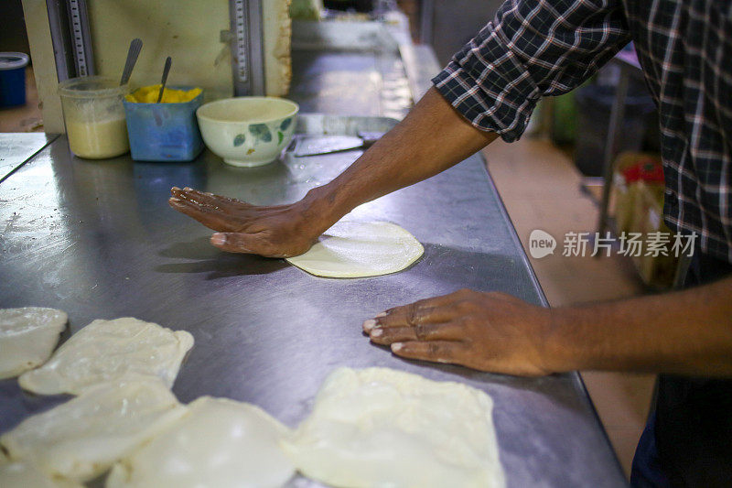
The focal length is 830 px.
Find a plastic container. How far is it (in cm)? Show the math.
Location: (94, 116)
Endpoints: (83, 78), (106, 157)
Size in the image = √((106 − 83)² + (157 − 78)²) = 82 px
Actual size ≈ 12.8 cm
Depth = focal length × actual size / size in the image = 830 × 12.8 / 82 = 129.6 cm
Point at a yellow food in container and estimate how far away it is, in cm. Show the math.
Location: (166, 95)
Endpoints: (124, 96), (199, 93)
Size in the image = √((199 − 124)² + (96 − 93)²) = 75 px
Actual size ≈ 11.8 cm
Depth = focal length × actual size / size in the image = 830 × 11.8 / 75 = 130.6 cm
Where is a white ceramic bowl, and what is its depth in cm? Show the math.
Location: (247, 128)
Endpoints: (200, 131), (294, 125)
Size in the image = √((294 − 200)² + (131 − 125)²) = 94 px
Actual size ≈ 14.4 cm
Depth = focal length × actual size / size in the image = 830 × 14.4 / 94 = 127.1 cm
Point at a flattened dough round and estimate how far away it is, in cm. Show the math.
Location: (398, 432)
Endpoints: (297, 428), (495, 438)
Size in the image = √((495 − 297)² + (438 − 428)²) = 198 px
Actual size ≈ 19.4 cm
Depth = focal length × actual size / size in the image = 830 × 19.4 / 198 = 81.3 cm
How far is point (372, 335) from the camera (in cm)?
90.1
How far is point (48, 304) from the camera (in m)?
0.943
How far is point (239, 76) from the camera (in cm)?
142.3
